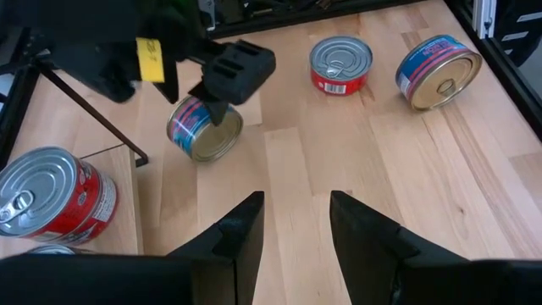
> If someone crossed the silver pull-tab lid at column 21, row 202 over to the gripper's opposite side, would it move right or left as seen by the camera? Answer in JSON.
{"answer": "right"}
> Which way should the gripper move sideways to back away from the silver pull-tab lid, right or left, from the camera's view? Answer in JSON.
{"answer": "right"}
